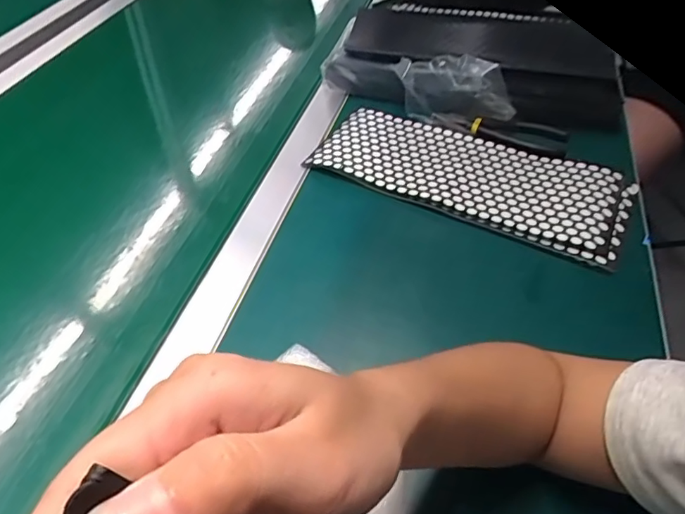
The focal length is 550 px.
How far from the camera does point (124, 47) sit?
1.09 meters

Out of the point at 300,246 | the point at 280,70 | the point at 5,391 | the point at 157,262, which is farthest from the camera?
the point at 280,70

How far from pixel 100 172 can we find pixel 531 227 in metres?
1.09

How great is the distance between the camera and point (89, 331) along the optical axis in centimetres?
44.5

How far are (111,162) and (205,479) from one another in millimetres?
1305

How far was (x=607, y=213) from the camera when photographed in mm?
545

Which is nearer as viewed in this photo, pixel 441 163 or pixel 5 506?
pixel 5 506

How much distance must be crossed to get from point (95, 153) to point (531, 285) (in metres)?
1.09

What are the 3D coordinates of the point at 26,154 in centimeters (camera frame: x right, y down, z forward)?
(-71.1, -23.0, 122.8)

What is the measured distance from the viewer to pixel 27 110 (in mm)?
1177

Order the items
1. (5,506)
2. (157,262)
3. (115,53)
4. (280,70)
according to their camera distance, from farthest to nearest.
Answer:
(115,53), (280,70), (157,262), (5,506)

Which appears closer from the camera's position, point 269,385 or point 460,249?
point 269,385

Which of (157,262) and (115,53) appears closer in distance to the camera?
(157,262)

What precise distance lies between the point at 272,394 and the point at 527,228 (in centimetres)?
44.3

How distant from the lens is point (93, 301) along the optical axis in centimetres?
47.2

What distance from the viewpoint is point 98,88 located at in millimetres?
1163

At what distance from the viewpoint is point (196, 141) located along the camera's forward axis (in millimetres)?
1258

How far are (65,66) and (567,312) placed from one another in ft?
3.58

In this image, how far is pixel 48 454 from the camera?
369 millimetres

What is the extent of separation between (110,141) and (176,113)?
0.17 m

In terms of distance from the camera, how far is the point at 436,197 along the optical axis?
0.56 meters

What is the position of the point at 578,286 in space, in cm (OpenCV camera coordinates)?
(21.9, 2.7, 50.7)

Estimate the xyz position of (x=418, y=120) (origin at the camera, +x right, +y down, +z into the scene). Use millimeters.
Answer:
(90, -163, 648)
